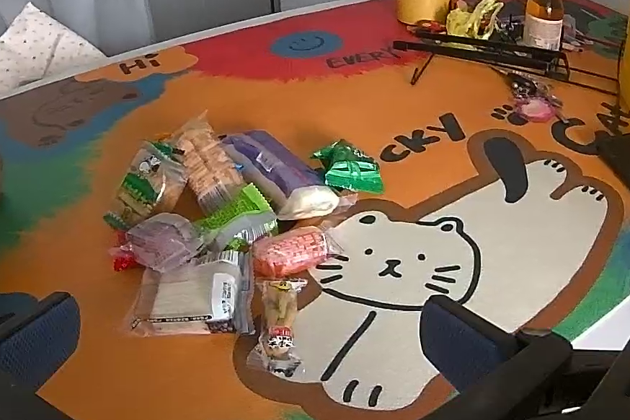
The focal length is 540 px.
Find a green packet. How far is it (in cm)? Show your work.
Location: (352, 169)
Endpoints: (335, 142), (361, 190)
Size in pixels = sqrt((361 - 335)^2 + (190 - 142)^2) = 55 px
Physical size: about 4.4 cm
Depth = focal length * physical size / size in pixels = 540 * 4.4 / 55 = 43.2 cm
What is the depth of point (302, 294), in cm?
35.3
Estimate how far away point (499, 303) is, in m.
0.319
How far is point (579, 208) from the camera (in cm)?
37.8
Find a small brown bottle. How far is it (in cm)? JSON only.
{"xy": [544, 6], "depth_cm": 57.5}
